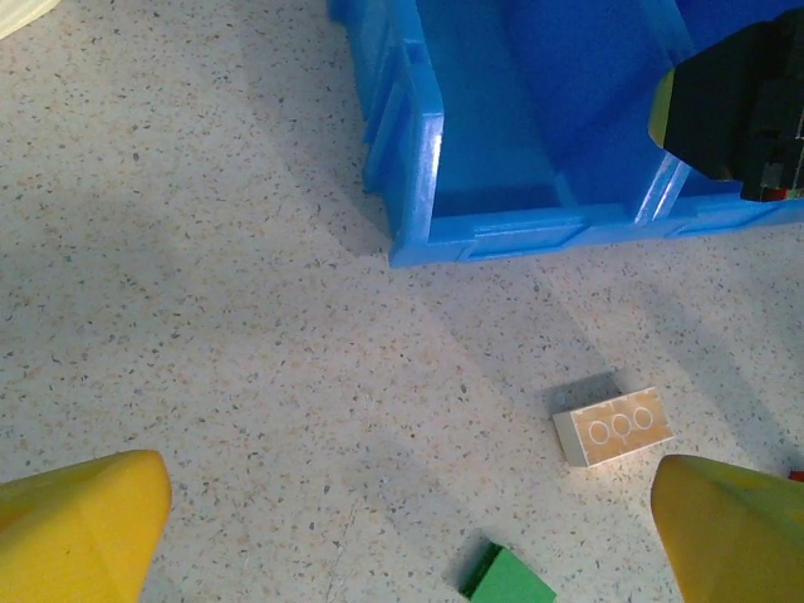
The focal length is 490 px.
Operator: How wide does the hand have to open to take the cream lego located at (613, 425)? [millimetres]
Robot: 32 millimetres
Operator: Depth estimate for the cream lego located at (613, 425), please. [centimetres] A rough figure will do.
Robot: 28 centimetres
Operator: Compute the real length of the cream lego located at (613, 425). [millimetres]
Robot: 66 millimetres
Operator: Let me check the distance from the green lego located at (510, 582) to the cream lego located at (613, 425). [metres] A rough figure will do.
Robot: 0.10 metres
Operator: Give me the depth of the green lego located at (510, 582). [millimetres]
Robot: 248 millimetres
